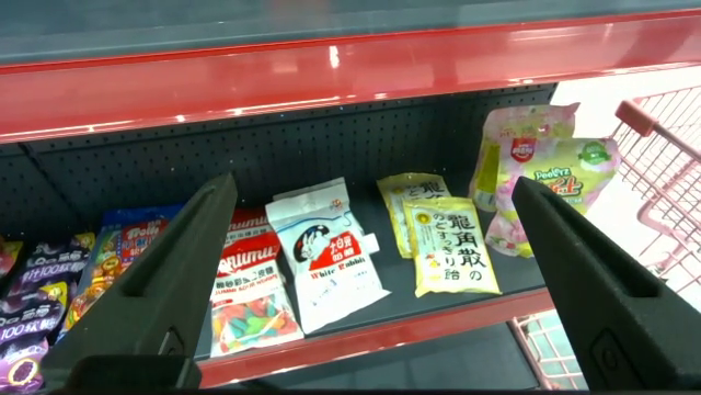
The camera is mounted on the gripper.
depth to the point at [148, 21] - 23.8 cm
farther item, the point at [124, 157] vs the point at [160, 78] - the point at [124, 157]
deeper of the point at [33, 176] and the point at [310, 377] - the point at [310, 377]
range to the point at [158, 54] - 20.4 cm
